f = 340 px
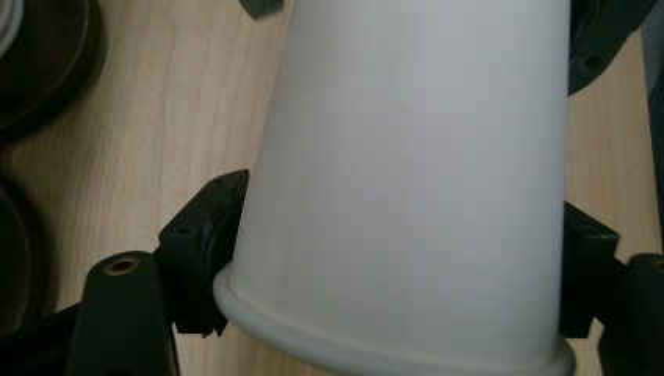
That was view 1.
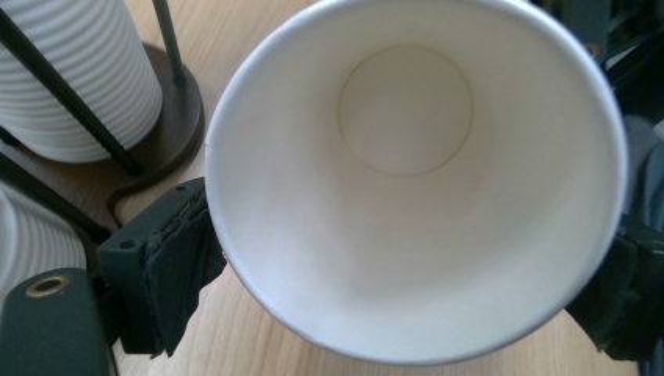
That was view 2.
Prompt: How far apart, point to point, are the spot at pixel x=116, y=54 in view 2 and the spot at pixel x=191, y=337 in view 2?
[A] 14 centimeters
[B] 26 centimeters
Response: A

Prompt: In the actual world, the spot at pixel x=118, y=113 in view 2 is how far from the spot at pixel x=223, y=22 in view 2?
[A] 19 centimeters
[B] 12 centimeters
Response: B

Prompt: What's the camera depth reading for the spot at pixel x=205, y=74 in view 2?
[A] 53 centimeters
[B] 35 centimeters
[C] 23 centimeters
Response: C

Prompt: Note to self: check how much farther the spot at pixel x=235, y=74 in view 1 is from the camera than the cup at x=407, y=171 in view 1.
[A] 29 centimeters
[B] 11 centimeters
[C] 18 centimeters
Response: B

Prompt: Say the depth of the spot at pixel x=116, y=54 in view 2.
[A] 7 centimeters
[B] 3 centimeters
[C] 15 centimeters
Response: C

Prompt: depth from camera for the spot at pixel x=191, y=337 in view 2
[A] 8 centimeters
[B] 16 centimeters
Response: B

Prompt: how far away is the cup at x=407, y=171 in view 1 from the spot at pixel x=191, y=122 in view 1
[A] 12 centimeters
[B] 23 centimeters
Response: A

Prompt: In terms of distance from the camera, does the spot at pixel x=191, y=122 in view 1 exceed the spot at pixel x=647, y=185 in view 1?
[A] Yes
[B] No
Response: B

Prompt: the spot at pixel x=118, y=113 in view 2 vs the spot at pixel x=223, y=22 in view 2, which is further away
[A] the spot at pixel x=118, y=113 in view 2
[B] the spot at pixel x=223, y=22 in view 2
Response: B

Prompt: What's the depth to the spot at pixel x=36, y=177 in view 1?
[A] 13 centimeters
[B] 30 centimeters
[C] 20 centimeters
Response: A

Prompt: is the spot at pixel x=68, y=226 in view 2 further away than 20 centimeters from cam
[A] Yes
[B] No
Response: B

